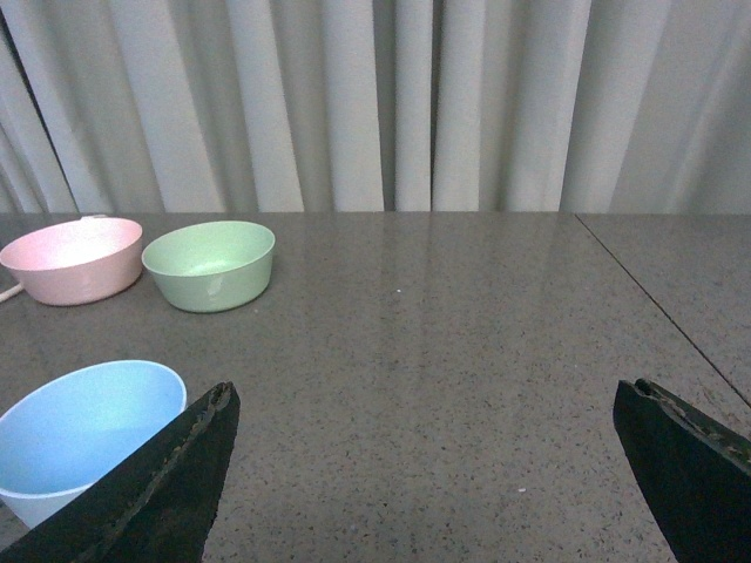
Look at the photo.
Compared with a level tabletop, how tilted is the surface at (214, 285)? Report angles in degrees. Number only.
76

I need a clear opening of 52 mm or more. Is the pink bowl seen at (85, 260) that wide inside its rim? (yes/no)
yes

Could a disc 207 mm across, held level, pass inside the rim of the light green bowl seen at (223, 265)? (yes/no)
no

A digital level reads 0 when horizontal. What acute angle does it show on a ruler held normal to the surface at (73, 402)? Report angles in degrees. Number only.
4

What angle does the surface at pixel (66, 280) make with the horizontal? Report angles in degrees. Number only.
77

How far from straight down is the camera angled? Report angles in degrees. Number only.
61

